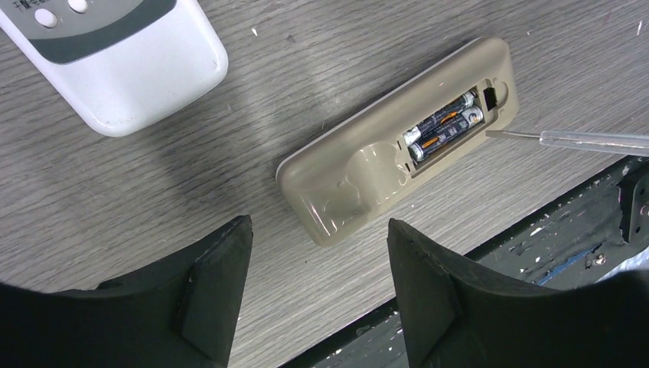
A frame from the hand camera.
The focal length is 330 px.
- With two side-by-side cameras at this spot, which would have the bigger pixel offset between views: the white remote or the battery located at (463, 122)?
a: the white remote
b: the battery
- a
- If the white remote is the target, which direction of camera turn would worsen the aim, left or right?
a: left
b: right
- b
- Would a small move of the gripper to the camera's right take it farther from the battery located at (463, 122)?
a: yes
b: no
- b
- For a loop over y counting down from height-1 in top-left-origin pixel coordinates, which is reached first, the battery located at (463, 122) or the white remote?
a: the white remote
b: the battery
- b
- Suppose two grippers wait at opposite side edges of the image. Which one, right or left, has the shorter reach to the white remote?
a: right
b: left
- b
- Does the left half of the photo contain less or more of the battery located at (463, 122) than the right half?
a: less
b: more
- a
